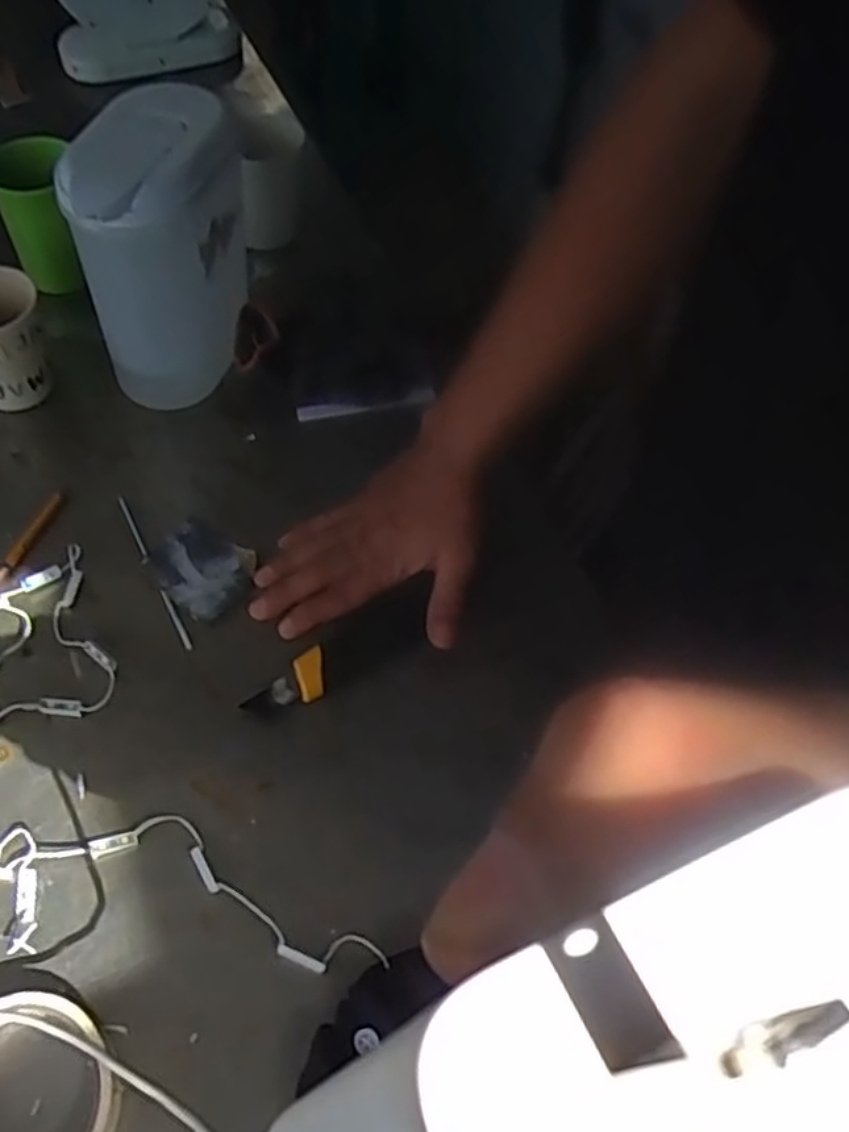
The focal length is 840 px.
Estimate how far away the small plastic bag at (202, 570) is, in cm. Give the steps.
Opposite edges: (168, 535), (236, 603)
True size: about 6.6 cm
Size in the image = sqrt((236 - 168)^2 + (603 - 535)^2) = 96 px
Distance = focal length * true size / size in the image = 840 * 6.6 / 96 = 57.8 cm
